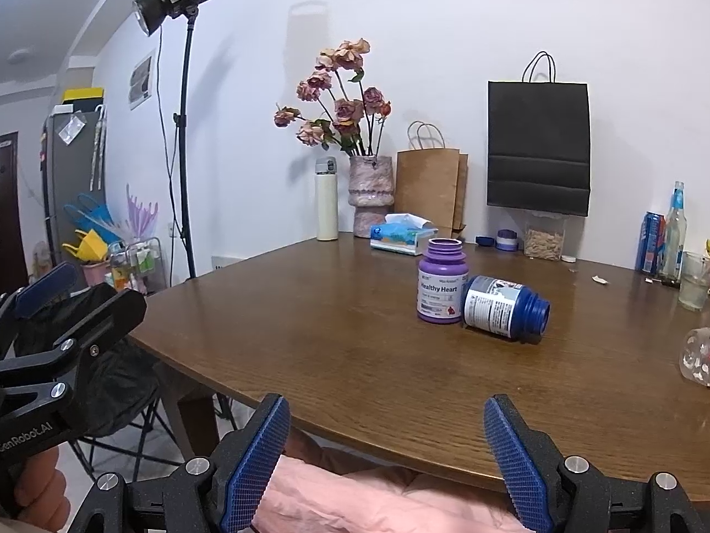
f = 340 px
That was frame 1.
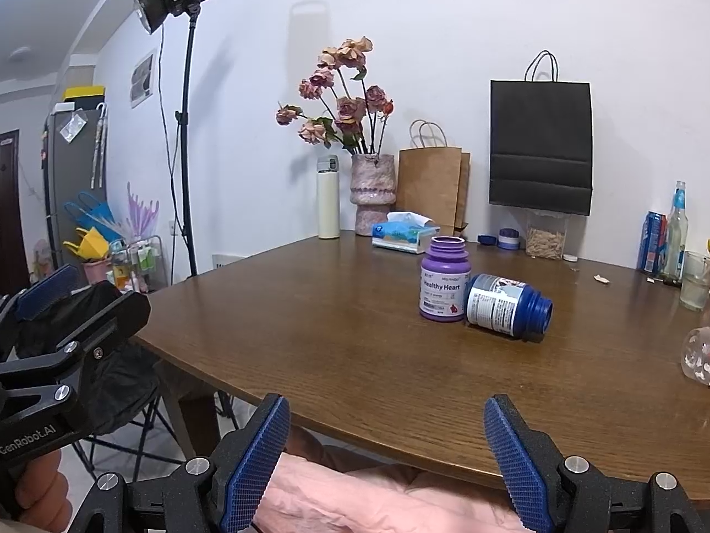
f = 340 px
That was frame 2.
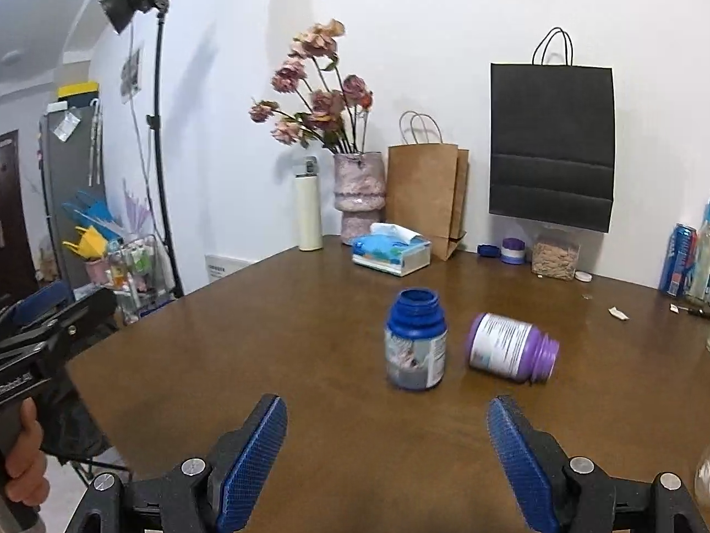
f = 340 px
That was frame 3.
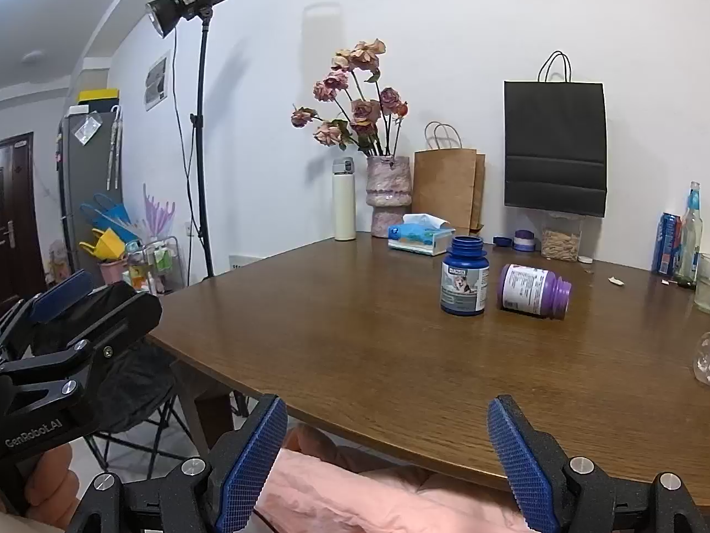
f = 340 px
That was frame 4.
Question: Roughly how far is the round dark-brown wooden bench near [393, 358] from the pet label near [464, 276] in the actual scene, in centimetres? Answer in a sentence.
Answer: A straight line from the round dark-brown wooden bench near [393, 358] to the pet label near [464, 276] would be 15.2 cm long.

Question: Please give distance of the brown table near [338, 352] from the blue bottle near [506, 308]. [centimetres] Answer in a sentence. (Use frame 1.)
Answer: The vector from the brown table near [338, 352] to the blue bottle near [506, 308] has a length of 19.0 cm.

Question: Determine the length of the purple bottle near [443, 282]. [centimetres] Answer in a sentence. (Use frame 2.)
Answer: The longest measurement of the purple bottle near [443, 282] is around 10.8 cm.

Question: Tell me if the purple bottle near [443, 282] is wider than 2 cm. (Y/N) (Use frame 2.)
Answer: Y

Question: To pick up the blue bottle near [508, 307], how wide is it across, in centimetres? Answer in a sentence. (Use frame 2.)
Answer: To grasp the blue bottle near [508, 307], the gripper must open about 6.4 cm.

